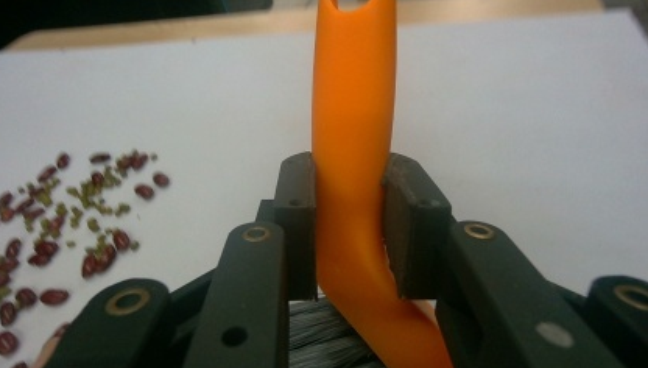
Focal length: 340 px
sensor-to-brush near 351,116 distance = 8.8 centimeters
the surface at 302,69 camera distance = 29.7 centimeters
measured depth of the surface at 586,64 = 23.3 centimeters
